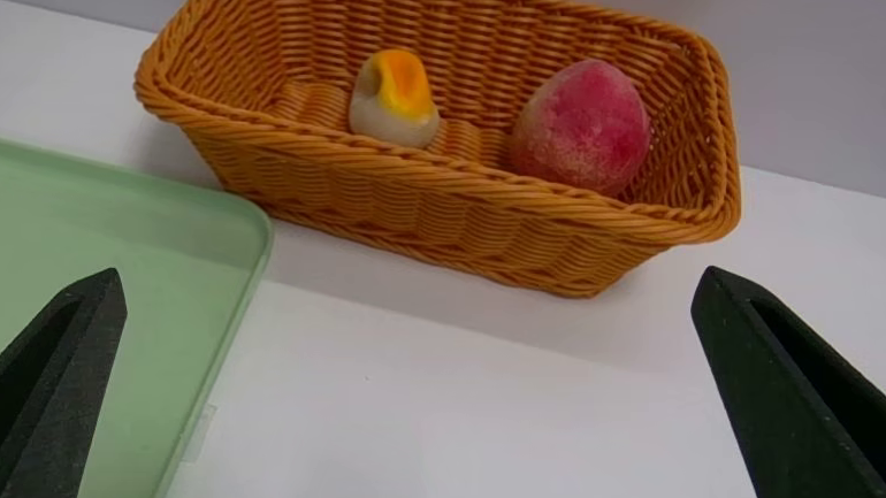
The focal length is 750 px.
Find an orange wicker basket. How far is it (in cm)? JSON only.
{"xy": [303, 5], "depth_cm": 47.9}
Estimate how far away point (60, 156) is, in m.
0.425
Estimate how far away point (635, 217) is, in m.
0.325
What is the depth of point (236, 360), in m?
0.362
